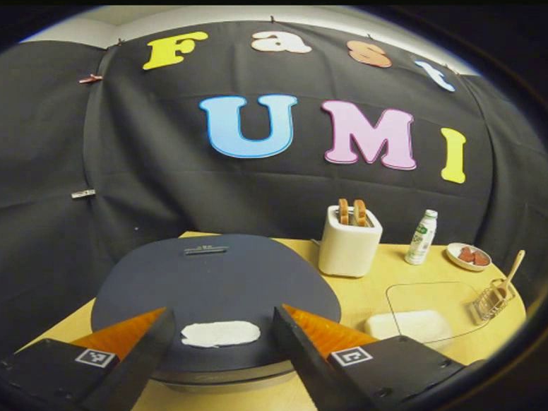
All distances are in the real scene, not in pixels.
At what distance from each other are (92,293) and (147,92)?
107.9 centimetres

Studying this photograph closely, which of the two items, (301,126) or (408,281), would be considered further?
(301,126)

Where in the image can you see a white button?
(220, 333)

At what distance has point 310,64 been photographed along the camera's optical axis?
2.117 ft

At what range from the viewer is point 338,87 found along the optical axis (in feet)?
2.203

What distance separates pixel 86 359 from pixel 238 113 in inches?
30.99

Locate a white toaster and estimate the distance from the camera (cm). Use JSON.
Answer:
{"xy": [349, 246], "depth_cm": 48.5}

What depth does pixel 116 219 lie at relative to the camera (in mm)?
826

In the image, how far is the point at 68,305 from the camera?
0.590 meters

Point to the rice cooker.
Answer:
(209, 282)

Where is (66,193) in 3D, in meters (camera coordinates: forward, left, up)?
(0.616, 0.820, 0.080)

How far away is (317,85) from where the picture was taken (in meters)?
0.672

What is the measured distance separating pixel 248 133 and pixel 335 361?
2.468ft

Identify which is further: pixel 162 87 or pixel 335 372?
pixel 162 87

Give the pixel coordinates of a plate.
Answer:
(468, 255)

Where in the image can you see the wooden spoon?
(516, 264)

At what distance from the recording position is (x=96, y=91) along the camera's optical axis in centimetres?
61.3

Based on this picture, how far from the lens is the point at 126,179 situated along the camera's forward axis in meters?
0.769

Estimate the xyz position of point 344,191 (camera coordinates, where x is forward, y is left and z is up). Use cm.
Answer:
(79.4, -26.1, 5.9)

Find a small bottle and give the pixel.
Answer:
(421,237)

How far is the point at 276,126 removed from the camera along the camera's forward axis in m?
0.720

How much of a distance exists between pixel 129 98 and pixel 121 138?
0.193 m

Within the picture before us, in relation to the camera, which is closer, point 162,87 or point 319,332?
point 319,332
